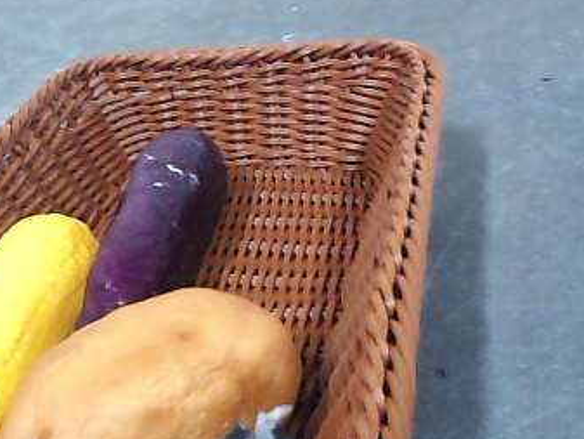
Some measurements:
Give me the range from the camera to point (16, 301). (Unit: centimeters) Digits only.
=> 26.4
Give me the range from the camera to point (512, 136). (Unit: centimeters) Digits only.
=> 42.1
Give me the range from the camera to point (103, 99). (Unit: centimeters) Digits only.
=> 40.2
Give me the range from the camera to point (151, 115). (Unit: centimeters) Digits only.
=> 40.5
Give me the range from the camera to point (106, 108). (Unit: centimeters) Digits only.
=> 40.2
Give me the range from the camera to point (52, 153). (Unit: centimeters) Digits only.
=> 36.8
